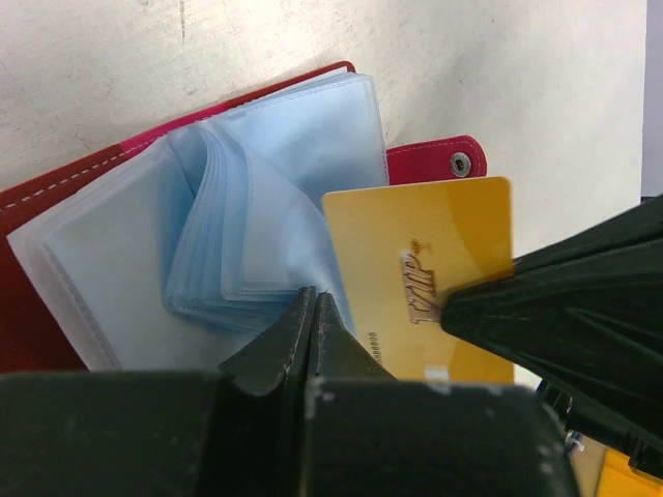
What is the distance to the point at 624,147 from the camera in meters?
0.42

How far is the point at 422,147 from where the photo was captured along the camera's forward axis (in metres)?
0.16

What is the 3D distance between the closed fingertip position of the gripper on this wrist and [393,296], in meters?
0.03

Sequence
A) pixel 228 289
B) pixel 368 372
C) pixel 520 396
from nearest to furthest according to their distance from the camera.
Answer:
pixel 520 396
pixel 368 372
pixel 228 289

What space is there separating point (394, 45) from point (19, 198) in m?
0.15

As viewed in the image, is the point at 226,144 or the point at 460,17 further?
the point at 460,17

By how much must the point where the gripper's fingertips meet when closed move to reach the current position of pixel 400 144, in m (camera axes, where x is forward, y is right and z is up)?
(0.043, 0.038, 0.068)

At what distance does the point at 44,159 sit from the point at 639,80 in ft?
1.70

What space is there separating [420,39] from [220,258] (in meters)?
0.14

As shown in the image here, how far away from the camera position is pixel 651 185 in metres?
0.53

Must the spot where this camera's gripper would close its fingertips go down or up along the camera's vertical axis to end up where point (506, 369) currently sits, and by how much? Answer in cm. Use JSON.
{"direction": "down", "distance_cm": 2.1}

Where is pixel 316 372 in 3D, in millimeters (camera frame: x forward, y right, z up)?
(77, -2, -22)

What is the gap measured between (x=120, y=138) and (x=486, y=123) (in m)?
0.20

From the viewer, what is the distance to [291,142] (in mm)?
141

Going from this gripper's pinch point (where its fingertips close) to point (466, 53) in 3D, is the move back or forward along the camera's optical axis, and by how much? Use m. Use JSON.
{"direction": "forward", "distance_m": 0.063}

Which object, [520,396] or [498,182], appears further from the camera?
[498,182]

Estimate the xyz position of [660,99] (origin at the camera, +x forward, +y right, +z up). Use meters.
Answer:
(0.457, 0.376, 0.174)

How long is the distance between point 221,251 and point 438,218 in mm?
64

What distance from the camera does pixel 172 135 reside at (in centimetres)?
11.8

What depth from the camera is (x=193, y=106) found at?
12.6 cm

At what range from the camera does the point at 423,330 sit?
0.451 ft

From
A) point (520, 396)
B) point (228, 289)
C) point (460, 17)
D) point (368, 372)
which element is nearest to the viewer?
point (520, 396)

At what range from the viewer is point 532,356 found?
0.392ft

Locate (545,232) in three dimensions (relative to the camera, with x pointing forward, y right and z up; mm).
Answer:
(322, 172, 17)

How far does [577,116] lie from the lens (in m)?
0.32

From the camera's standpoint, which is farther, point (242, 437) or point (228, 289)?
point (228, 289)

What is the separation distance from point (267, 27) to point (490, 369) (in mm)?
138
